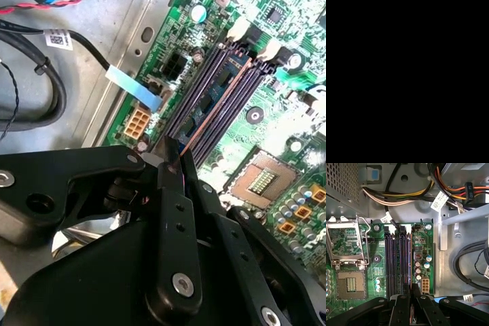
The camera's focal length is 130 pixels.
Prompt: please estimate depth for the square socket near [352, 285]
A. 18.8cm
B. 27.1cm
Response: A

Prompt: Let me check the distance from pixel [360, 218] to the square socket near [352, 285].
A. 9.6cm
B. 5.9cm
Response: A

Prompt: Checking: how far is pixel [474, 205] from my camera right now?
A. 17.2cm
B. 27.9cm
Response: A

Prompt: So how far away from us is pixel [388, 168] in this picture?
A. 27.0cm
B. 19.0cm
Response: B

